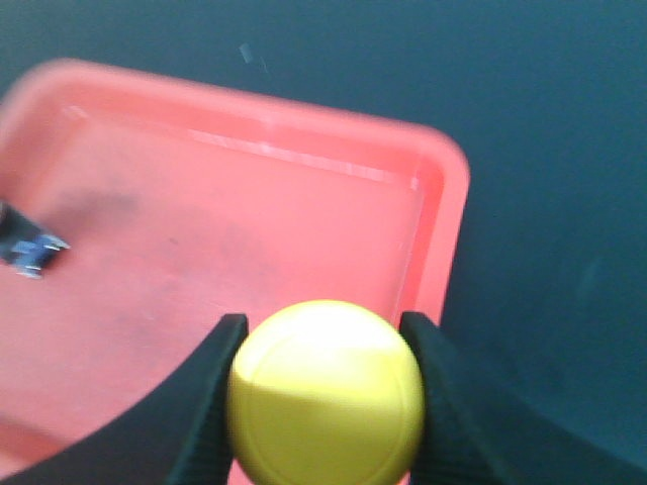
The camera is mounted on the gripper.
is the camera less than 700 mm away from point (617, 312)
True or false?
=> True
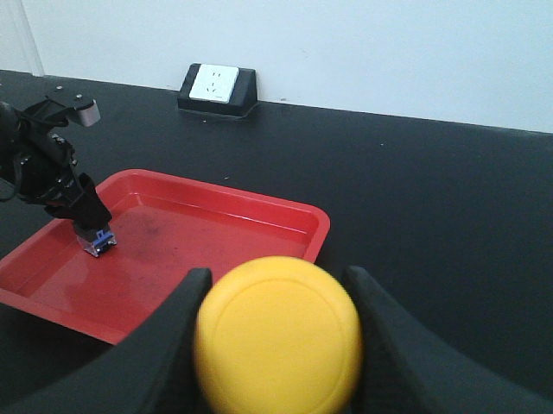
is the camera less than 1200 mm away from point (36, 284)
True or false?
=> True
